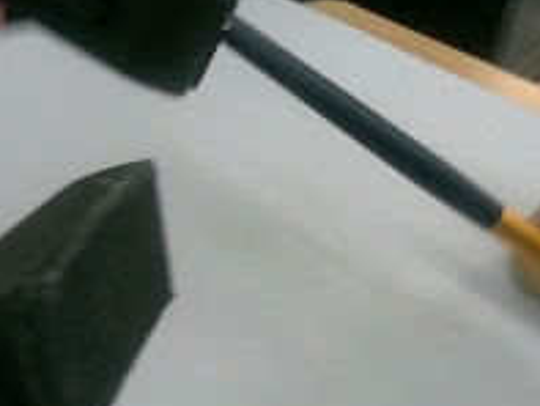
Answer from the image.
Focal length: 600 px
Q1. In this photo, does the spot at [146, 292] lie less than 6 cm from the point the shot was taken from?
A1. No

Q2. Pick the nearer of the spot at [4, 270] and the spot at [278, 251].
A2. The spot at [4, 270]

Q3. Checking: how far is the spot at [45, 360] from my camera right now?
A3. 6.6 cm

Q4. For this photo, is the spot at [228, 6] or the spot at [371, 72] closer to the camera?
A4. The spot at [228, 6]

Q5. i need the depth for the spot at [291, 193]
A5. 32.7 cm

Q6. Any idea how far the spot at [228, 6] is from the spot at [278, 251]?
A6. 18.1 cm

